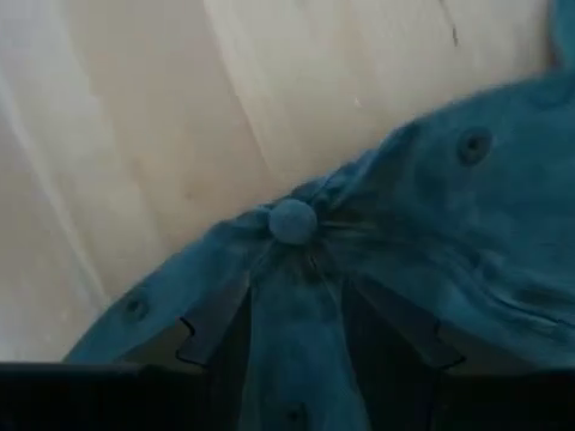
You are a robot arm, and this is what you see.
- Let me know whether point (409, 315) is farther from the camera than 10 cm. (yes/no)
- No
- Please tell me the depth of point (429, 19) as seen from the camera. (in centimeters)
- 13.0 cm
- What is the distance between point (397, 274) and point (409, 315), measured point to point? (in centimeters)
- 4.9 cm
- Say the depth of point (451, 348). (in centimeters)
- 6.4 cm
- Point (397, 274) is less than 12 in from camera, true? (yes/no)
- Yes
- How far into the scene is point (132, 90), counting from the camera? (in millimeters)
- 141 mm
